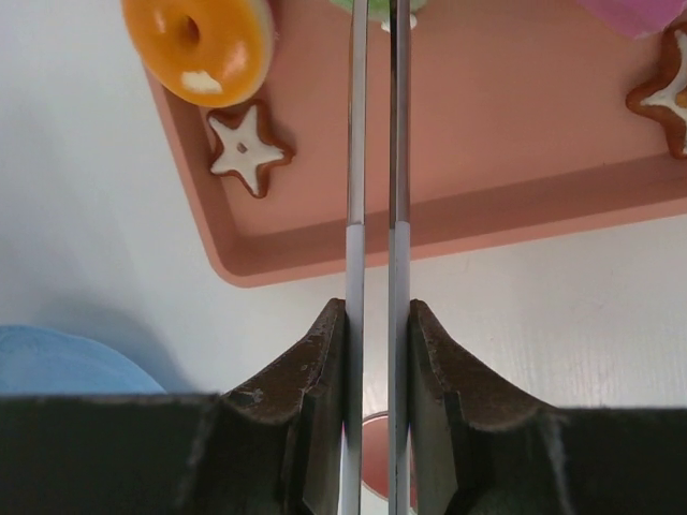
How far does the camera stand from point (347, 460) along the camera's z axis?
0.120 m

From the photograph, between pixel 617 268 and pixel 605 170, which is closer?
pixel 605 170

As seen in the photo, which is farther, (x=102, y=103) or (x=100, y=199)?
(x=100, y=199)

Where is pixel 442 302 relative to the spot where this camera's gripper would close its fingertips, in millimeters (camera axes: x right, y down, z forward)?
(46, 9, 115)

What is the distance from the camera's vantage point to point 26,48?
0.302 meters

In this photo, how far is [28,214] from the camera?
0.347 meters

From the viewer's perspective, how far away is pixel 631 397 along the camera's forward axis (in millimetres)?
245

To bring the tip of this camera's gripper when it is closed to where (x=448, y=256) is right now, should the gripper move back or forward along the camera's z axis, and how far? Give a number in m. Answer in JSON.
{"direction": "forward", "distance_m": 0.105}

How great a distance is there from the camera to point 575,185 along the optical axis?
0.205 m

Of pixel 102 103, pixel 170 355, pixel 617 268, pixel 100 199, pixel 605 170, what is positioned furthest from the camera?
pixel 170 355

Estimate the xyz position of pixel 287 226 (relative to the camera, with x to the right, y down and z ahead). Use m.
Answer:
(-0.031, -0.017, 0.264)

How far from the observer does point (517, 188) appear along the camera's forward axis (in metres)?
0.215

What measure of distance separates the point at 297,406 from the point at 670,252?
0.734 ft

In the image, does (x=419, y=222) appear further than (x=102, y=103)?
No

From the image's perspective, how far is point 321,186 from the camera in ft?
0.816

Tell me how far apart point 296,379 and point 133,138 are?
26.1 cm

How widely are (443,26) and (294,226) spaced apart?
127 millimetres

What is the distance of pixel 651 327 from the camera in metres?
0.229

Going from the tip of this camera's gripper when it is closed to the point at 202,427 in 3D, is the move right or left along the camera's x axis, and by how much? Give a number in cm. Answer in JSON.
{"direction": "left", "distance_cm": 2.3}

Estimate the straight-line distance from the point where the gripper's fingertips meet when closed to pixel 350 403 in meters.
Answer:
0.038

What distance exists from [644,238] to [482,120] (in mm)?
102

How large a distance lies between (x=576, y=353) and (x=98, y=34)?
0.331 meters

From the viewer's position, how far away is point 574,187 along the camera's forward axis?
8.09 inches

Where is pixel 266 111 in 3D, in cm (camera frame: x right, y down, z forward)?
(-3.9, -7.6, 24.3)

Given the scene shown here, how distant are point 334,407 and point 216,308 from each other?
23.4 cm

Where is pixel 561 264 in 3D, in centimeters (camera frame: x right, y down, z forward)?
(11.5, 0.4, 23.5)

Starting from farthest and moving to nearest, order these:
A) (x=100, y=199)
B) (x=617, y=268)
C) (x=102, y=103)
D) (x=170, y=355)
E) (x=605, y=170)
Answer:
(x=170, y=355) > (x=100, y=199) > (x=102, y=103) > (x=617, y=268) > (x=605, y=170)
